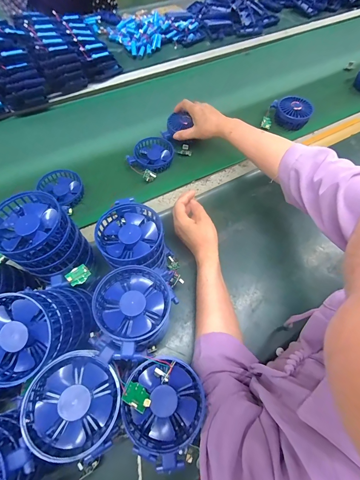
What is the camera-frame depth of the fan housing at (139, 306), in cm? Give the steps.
Edges: (128, 265), (128, 357)
True size across the view: about 11.4 cm
Apparent size = 357 - 265 = 92 px
Focal length: about 250 px
Depth = focal length * true size / apparent size = 250 * 11.4 / 92 = 31.0 cm
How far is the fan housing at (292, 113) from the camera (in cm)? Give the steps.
Edges: (270, 108), (313, 108)
True size across the view: about 11.3 cm
Apparent size = 313 - 270 = 43 px
Depth = focal length * true size / apparent size = 250 * 11.3 / 43 = 65.7 cm
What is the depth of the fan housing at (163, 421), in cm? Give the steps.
Edges: (163, 356), (163, 472)
True size across the view: about 13.0 cm
Apparent size = 472 - 356 = 116 px
Depth = focal length * true size / apparent size = 250 * 13.0 / 116 = 28.0 cm
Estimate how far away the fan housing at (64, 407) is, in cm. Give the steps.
Edges: (72, 351), (71, 463)
True size across the view: about 11.6 cm
Apparent size = sqrt((72 - 71)^2 + (463 - 351)^2) = 112 px
Depth = focal length * true size / apparent size = 250 * 11.6 / 112 = 25.9 cm
